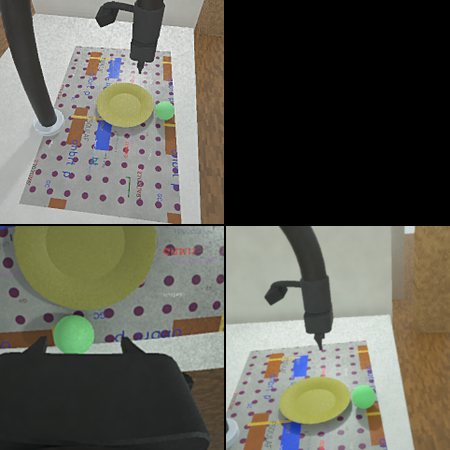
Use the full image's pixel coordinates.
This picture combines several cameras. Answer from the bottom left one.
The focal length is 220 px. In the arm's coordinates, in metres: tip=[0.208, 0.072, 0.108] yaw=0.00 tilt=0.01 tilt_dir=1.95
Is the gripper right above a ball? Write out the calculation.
Ball: pixel (74, 334)
Going straight down, the gripper lands at: (85, 270)
Gap right in the image ≈ -0.014 m
Gap up in the image ≈ -0.071 m
Image right, in the arm's axes = (cos(yaw), sin(yaw)) = (cos(0.00), sin(0.00)) = (1.000, 0.000)
Image up, in the arm's axes = (-sin(yaw), cos(yaw)) = (0.000, 1.000)
Move = gap right · image right + gap up · image up = -0.014 · (1.000, 0.000) + (-0.071) · (0.000, 1.000) = (-0.014, -0.071) m
Goal = tip + move = (0.208, 0.072) + (-0.014, -0.071) = (0.194, 0.001) m
Distance to move = √((-0.014)² + (-0.071)²) = 0.072 m
Lined up (within 0.02 m)? 0.072 ≥ 0.02, so no
